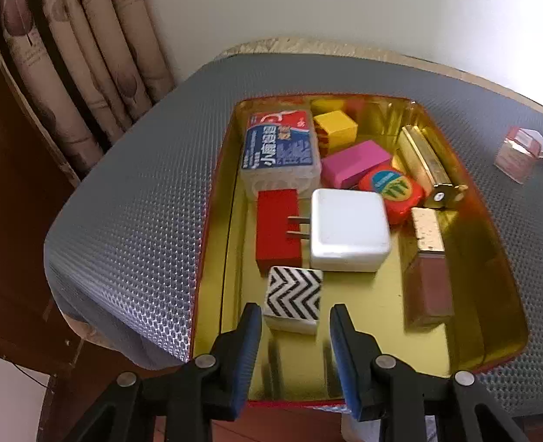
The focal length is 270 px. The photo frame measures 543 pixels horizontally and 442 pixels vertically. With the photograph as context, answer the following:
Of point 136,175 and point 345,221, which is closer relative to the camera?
point 345,221

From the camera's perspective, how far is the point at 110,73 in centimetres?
52.2

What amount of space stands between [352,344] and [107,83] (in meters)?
0.737

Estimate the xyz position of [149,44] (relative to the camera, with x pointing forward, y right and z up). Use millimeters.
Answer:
(565, -347, 489)

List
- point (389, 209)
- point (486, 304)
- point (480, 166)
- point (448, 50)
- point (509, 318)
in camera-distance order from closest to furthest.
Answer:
point (509, 318) → point (486, 304) → point (389, 209) → point (480, 166) → point (448, 50)

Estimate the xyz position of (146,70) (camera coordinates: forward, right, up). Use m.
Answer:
(0.602, -0.356, 0.421)

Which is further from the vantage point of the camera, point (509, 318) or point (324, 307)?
point (324, 307)

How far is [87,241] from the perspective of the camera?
9.40 inches

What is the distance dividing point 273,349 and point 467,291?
14.5 cm

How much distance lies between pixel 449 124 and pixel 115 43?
75.0 cm

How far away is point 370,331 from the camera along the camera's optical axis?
158 millimetres

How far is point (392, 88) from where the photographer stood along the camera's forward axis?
36.1 cm

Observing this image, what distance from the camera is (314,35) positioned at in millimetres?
484

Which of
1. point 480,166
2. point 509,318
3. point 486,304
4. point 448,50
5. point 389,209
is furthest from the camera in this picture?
point 448,50

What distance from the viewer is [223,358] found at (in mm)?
79

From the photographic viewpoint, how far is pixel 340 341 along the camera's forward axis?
8.9cm

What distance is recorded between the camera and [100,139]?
568mm

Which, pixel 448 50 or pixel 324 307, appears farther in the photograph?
pixel 448 50

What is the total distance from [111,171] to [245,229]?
22.7 cm

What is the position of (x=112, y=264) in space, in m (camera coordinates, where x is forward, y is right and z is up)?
(0.217, -0.151, -0.038)

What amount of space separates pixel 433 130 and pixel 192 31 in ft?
2.149

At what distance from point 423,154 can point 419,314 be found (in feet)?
0.449

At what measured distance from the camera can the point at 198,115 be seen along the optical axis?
354mm
